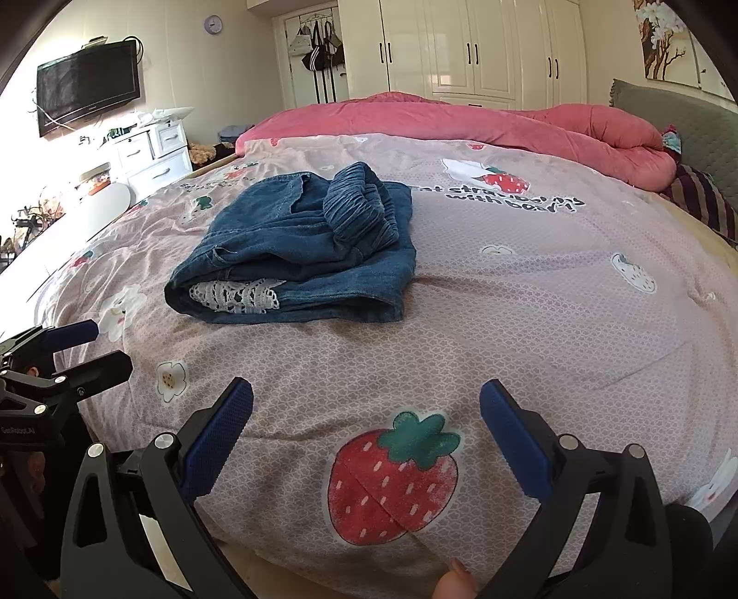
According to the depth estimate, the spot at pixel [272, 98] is 253.6 cm from the camera.
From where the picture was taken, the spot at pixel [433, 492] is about 10.1 cm away.
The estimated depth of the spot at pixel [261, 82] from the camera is 224.4 cm.
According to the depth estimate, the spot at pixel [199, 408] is 14.0 cm from the camera.
